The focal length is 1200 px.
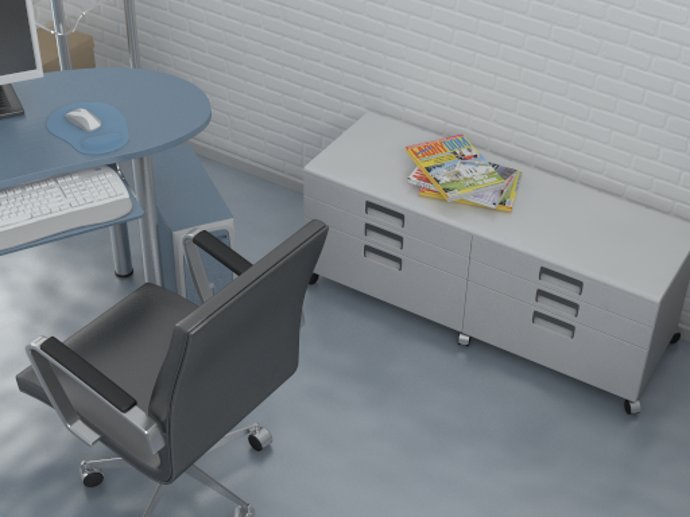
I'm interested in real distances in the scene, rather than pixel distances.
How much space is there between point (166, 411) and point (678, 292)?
1.71m

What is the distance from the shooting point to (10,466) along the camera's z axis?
11.7 ft

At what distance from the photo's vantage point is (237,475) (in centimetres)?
352

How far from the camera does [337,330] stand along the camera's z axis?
13.2 feet

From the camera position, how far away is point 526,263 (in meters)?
3.61

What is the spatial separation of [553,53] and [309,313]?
3.92 ft

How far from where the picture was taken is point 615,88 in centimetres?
365

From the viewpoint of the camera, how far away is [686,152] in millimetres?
3633

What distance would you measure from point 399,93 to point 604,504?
157 cm

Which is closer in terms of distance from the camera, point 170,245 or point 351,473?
point 351,473

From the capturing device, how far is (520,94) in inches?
152

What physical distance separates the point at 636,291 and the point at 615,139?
56 centimetres

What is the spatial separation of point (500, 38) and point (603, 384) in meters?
1.15

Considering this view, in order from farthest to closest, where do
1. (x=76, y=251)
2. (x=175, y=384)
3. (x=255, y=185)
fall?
(x=255, y=185) > (x=76, y=251) > (x=175, y=384)

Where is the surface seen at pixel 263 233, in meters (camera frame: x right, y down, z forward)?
(-0.29, -0.09, 4.41)

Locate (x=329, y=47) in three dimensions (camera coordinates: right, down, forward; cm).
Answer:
(-5, -74, 419)

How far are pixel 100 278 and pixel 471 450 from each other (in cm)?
145

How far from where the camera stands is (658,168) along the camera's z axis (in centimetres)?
372

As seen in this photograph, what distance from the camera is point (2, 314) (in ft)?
13.3

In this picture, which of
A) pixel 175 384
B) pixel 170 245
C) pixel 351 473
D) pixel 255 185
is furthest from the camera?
pixel 255 185

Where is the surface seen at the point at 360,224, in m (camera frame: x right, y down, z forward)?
(0.05, -0.11, 3.90)

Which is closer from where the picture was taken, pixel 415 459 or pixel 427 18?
pixel 415 459

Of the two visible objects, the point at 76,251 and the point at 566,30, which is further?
the point at 76,251
